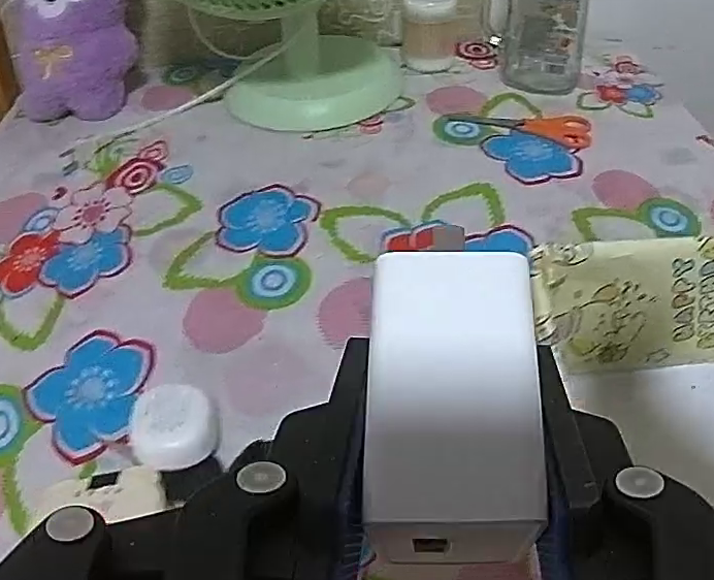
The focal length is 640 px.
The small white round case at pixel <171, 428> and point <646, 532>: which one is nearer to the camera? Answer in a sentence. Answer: Point <646, 532> is closer to the camera.
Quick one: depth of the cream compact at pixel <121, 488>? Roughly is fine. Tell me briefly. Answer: Looks like 292 millimeters.
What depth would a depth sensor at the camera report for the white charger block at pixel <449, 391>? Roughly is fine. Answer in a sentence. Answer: It's roughly 90 millimeters from the lens.
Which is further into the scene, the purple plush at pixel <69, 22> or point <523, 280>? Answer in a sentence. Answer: The farther one is the purple plush at pixel <69, 22>.
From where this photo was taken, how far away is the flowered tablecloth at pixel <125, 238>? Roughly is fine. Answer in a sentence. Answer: It's 449 millimeters away.
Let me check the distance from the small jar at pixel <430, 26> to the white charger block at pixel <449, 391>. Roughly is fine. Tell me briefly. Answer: Straight line: 561 millimeters.
